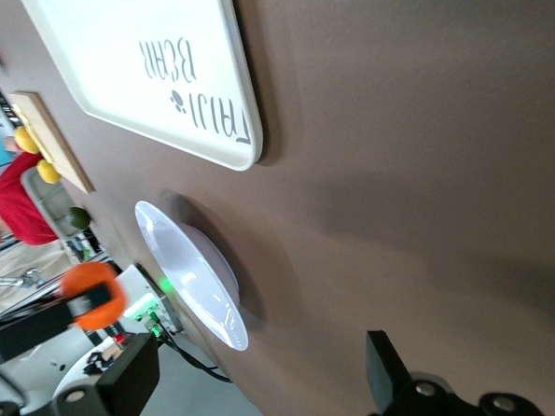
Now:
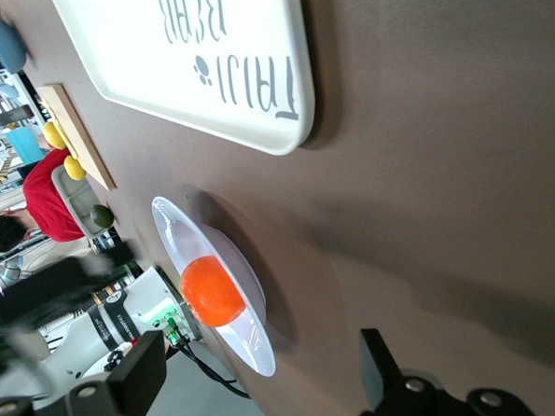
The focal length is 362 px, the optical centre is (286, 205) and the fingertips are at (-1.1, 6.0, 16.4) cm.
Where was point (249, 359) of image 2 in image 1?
[224, 337]
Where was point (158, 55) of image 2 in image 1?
[138, 85]
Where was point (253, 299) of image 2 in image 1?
[227, 286]
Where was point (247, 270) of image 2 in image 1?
[222, 262]
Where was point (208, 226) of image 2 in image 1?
[186, 224]
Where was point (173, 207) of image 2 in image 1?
[155, 210]
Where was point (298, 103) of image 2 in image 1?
[250, 133]
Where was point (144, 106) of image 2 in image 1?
[125, 124]
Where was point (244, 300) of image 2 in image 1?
[220, 286]
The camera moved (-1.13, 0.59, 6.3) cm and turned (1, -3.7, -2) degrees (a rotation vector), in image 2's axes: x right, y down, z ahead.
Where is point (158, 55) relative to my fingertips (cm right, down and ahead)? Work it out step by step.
Same point in image 1: (138, 85)
Lens distortion: small
Without the rotation = (138, 85) rotated by (-1, 3.7, 2) degrees = (169, 90)
Shift in y = 90 - 55 = 35 px
Pixels from centre = 90 - 205 = -115 px
Depth = (focal length * move down - pixels from centre * move ahead) / shift = (362 * 0.59 - (-115) * 6.3) / 35 = (213.58 - (-724.5)) / 35 = 938.08 / 35 = 26.8 cm
Right of the camera ≈ -9.6 cm
Down from the camera ≈ -11.2 cm
From the fingertips = (right, down, depth) - fingertips = (-9.6, -11.2, 26.8) - (-1.1, 6.0, 16.4) = (-8.5, -17.2, 10.4) cm
Would the fingertips close on that exact spot? no
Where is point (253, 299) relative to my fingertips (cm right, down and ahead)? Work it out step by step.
Same point in image 1: (227, 286)
Lens distortion: small
Without the rotation = (227, 286) rotated by (-1, 3.7, 2) degrees = (248, 290)
Shift in y = 290 - 299 = -9 px, too small to triangulate
Depth by eye ≈ 31.2 cm
Right of the camera = (x - centre x) * depth / focal length = (253 - 286) * 31.2 / 362 = -2.8 cm
Down from the camera = (y - centre y) * depth / focal length = (299 - 205) * 31.2 / 362 = 8.1 cm
From the fingertips = (right, down, depth) - fingertips = (-2.8, 8.1, 31.2) - (-1.1, 6.0, 16.4) = (-1.7, 2.1, 14.8) cm
Would the fingertips close on that exact spot? no
